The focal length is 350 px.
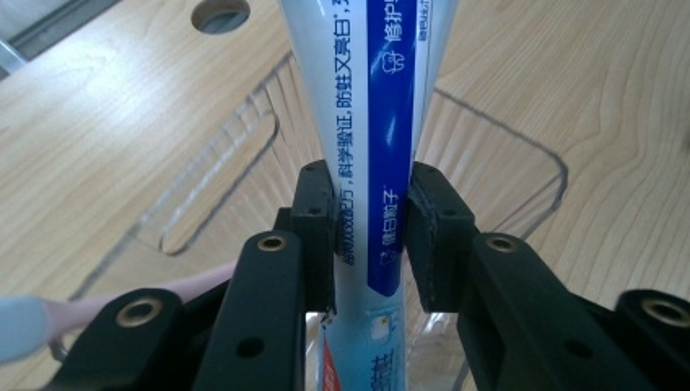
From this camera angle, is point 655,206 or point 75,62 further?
point 75,62

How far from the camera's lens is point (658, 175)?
8.50 inches

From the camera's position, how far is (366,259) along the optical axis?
3.70 inches

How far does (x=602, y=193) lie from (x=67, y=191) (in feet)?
1.09

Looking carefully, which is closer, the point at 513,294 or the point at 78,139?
the point at 513,294

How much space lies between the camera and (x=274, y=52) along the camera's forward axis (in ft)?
0.89

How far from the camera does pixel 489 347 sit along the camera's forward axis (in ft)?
0.23

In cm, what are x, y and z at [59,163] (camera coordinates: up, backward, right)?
(2.1, -23.4, -19.1)

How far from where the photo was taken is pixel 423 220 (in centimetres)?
8.4

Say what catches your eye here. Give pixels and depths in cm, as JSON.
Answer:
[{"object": "blue-and-white toothpaste tube", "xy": [383, 123], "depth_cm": 8.7}]

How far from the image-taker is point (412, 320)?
0.603 ft

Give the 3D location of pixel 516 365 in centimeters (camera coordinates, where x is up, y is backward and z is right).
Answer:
(-2.7, -5.5, 2.7)

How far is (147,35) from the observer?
28.4 centimetres

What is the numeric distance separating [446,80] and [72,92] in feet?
0.91

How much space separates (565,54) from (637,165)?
0.320 ft

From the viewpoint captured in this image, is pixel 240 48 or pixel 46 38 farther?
pixel 46 38

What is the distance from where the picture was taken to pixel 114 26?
11.42 inches

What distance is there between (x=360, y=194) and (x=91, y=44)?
30.6 centimetres
